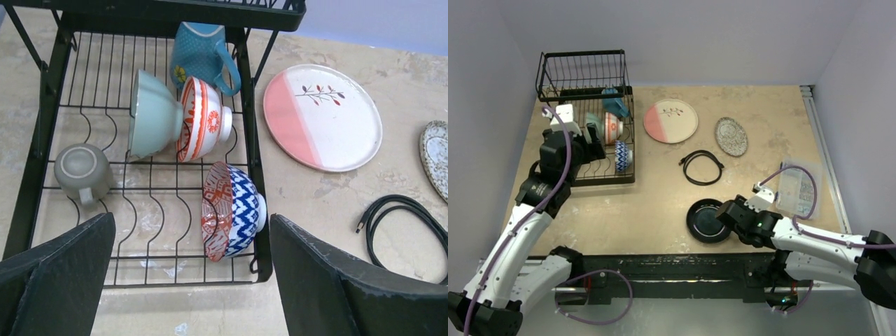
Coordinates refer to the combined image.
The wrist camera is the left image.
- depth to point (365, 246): 45 cm
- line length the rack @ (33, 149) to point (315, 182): 40 cm
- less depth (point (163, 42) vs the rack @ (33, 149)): The rack @ (33, 149)
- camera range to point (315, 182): 48 cm
